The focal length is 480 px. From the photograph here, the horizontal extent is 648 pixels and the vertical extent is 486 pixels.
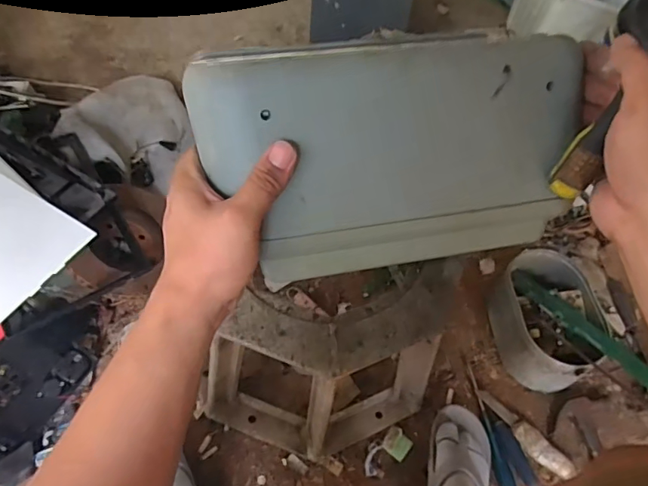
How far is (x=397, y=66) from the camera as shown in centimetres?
30.4

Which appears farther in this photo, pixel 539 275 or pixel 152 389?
pixel 539 275

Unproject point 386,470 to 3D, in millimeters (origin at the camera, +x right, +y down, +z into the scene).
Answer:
(111, 402, 852)

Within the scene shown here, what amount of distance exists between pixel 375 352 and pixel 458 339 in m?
0.451

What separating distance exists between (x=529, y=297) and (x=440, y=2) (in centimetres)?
112.5

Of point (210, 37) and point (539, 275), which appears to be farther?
point (210, 37)

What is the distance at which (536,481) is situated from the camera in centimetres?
84.3

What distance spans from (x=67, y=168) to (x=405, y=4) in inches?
35.22

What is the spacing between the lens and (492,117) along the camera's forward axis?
330mm

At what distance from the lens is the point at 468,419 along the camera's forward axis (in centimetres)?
88.1

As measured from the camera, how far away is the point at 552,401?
911mm

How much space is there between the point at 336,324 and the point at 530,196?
12.82 inches

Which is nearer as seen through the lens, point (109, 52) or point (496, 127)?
point (496, 127)

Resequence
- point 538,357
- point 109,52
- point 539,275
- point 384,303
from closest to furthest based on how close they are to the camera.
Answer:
point 384,303, point 538,357, point 539,275, point 109,52

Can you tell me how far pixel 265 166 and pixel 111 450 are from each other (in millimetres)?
175

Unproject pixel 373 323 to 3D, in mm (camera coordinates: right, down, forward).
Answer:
(64, 103, 618)

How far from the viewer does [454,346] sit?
3.231ft

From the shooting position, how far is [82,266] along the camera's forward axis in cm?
86.1

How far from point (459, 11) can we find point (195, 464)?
1.526 meters

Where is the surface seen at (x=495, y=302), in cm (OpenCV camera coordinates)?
(34.5, 11.9, 97.3)

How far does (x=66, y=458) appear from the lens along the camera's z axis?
0.243 metres

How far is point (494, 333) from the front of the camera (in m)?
0.989

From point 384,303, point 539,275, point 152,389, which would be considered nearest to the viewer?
point 152,389
